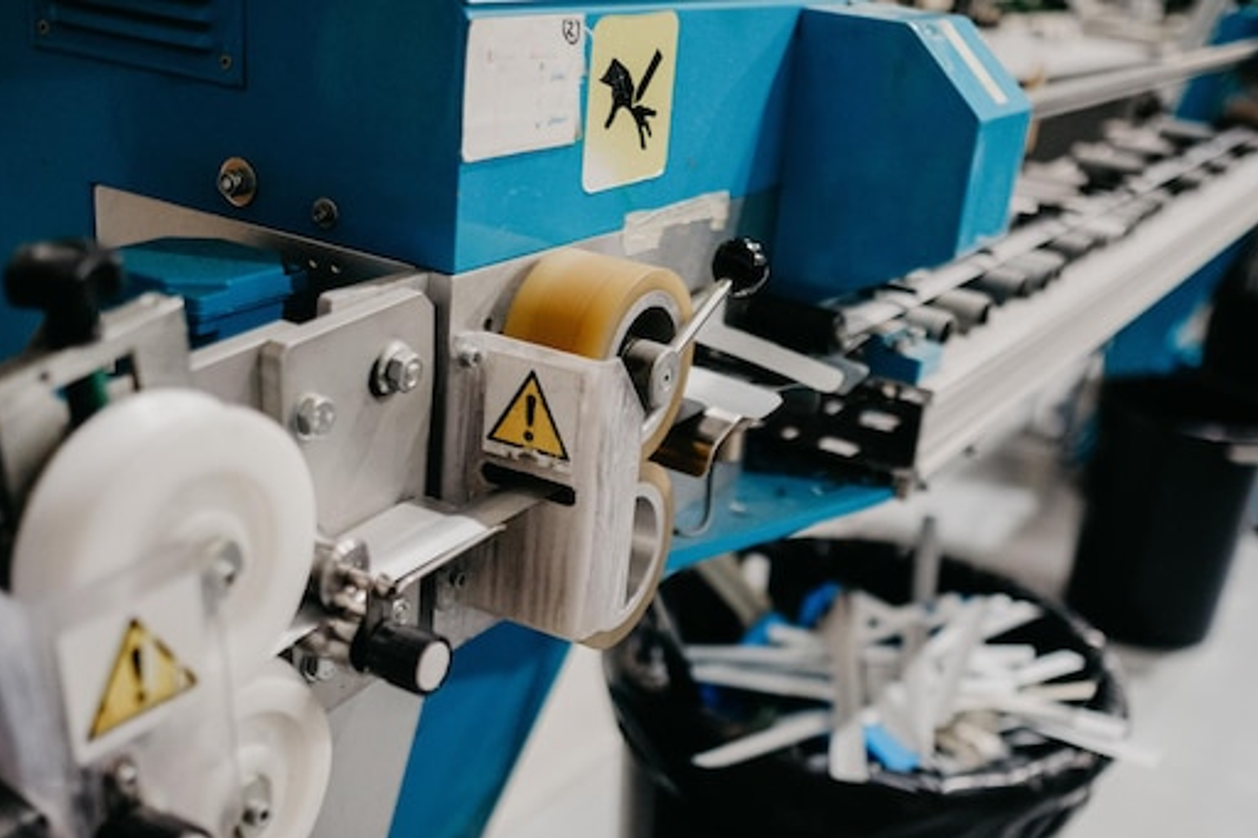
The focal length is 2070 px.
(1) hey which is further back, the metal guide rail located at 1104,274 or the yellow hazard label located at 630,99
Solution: metal guide rail
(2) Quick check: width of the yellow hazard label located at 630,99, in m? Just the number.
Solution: 0.06
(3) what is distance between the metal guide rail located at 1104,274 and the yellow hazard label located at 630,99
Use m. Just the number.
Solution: 0.91
